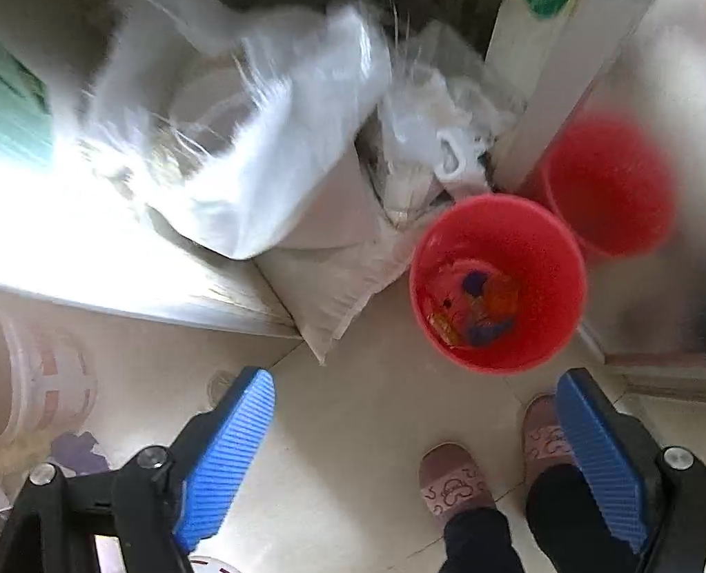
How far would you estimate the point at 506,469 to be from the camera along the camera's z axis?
0.658 m

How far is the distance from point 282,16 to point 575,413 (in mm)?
294

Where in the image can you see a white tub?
[41, 379]

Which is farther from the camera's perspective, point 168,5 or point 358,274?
point 358,274

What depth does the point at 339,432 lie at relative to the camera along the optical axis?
69.8 centimetres

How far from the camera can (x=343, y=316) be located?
58.9 centimetres

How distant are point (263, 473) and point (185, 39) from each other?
0.680 meters

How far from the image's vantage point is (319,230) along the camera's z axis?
1.605 feet

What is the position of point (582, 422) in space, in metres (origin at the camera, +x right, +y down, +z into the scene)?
(0.053, 0.034, 0.086)

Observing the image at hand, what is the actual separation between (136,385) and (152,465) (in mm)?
789

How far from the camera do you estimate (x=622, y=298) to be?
453mm

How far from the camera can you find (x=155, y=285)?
247mm

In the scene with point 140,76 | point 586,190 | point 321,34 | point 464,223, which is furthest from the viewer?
point 464,223

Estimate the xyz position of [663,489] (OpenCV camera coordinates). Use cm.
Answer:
(5.6, 4.0, 5.7)

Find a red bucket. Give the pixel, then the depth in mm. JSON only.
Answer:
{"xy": [558, 317], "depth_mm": 500}

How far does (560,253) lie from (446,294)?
21.8cm

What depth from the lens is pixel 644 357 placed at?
47.9 cm

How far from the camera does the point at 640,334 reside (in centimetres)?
45.8

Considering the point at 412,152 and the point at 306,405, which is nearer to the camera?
the point at 412,152
